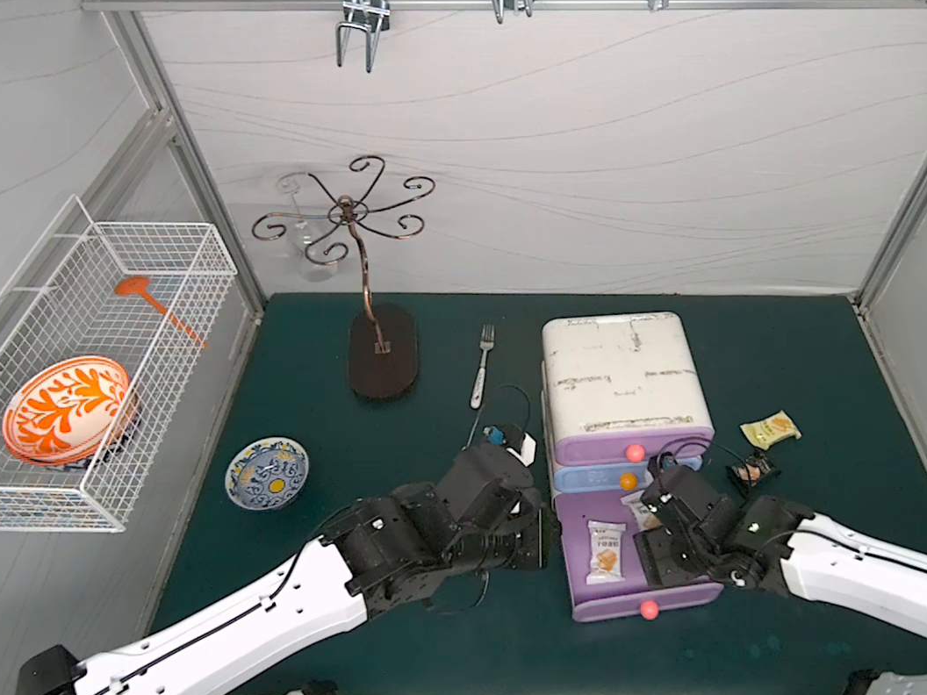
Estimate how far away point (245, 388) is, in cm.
110.0
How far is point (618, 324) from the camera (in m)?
0.880
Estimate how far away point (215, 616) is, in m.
0.450
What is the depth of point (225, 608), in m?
0.455
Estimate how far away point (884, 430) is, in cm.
106.7
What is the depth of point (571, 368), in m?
0.846
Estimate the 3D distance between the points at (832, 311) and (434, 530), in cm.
99.2
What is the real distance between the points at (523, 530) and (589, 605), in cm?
21.3
